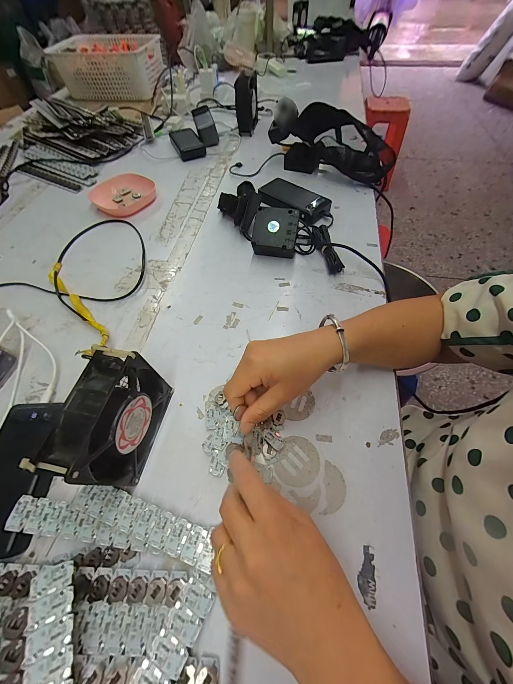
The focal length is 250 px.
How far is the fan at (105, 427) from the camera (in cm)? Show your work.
Edge pixels: (149, 364), (68, 483)
True size ≈ 16.0 cm
Apparent size = sqrt((149 - 68)^2 + (483 - 364)^2) = 144 px
Depth = focal length * true size / apparent size = 250 * 16.0 / 144 = 27.8 cm
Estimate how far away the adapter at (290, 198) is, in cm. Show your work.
Edge pixels: (260, 186), (327, 215)
True size ≈ 15.9 cm
Apparent size = sqrt((327 - 260)^2 + (215 - 186)^2) = 73 px
Depth = focal length * true size / apparent size = 250 * 15.9 / 73 = 54.5 cm
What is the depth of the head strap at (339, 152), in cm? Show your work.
Edge pixels: (268, 129), (395, 155)
True size ≈ 31.5 cm
Apparent size = sqrt((395 - 268)^2 + (155 - 129)^2) = 130 px
Depth = focal length * true size / apparent size = 250 * 31.5 / 130 = 60.6 cm
